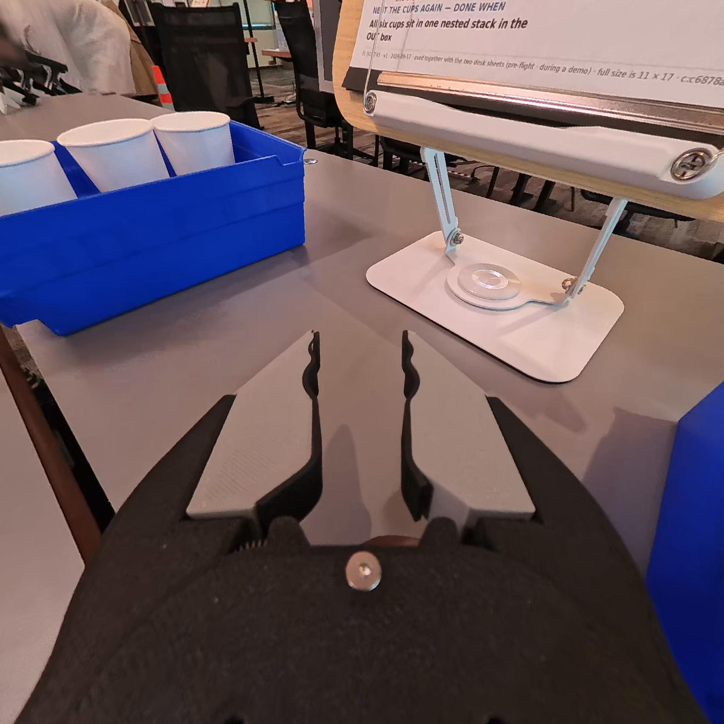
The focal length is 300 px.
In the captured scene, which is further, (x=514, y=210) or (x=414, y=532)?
(x=514, y=210)

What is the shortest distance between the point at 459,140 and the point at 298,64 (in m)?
3.026

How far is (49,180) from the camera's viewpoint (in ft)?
0.906

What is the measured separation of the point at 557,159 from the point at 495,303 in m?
0.149

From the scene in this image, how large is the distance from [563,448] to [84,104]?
5.326ft

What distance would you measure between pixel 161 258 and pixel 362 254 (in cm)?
21.0

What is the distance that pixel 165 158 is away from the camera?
392mm

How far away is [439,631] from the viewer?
0.043 metres

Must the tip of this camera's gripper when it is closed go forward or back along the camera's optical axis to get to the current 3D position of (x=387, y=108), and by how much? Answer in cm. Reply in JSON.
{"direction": "forward", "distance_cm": 5.4}

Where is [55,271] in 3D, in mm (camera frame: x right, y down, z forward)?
(-239, -70, 237)

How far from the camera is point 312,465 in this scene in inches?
2.81

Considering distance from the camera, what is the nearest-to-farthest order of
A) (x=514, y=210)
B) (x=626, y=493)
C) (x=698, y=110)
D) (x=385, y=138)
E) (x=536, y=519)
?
(x=536, y=519)
(x=698, y=110)
(x=626, y=493)
(x=514, y=210)
(x=385, y=138)

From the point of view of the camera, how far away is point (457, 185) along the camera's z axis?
2585 millimetres

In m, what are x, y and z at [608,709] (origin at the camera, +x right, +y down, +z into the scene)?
(0.030, 0.043, 0.037)

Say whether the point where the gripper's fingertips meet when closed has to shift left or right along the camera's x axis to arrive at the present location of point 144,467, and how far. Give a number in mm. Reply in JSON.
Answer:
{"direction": "left", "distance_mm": 140}

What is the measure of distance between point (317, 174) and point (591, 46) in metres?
0.501

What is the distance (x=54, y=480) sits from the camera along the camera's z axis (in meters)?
0.191

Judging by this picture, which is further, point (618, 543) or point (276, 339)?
point (276, 339)

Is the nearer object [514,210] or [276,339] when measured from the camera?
[276,339]

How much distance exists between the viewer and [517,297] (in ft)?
0.985

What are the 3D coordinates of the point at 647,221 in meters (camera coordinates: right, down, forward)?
(2.004, -0.984, 2.134)

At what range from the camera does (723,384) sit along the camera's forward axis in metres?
0.182

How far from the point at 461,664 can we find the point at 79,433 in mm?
271

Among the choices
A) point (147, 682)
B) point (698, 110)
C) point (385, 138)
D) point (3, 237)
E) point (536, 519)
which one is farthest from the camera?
point (385, 138)

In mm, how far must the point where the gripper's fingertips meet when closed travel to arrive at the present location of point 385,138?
2212

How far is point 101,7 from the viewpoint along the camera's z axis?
5.884ft

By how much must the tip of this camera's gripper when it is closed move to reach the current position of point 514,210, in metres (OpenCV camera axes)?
(0.228, -0.210, 0.300)
